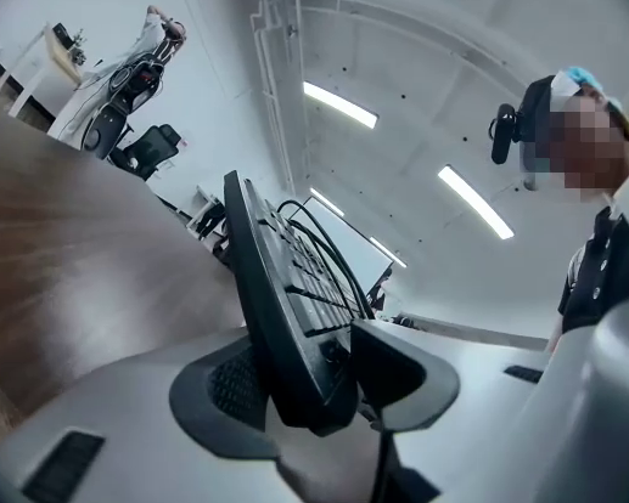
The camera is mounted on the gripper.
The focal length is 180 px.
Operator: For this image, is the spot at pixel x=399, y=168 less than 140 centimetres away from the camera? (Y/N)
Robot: N.
